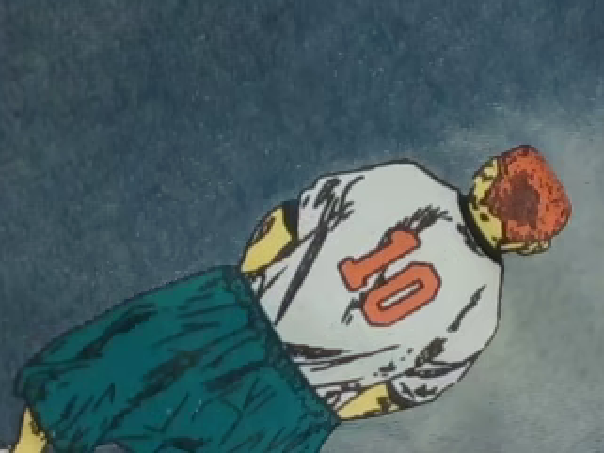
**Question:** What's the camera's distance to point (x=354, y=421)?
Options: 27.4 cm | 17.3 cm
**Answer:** 27.4 cm

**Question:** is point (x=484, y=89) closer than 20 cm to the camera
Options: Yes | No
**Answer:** No

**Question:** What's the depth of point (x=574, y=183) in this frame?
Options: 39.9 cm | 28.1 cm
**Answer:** 28.1 cm

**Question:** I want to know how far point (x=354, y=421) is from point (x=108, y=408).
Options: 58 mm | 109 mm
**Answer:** 58 mm

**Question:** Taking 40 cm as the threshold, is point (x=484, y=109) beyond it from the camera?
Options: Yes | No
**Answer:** No

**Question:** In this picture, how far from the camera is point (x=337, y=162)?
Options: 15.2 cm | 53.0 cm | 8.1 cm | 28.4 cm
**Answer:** 28.4 cm

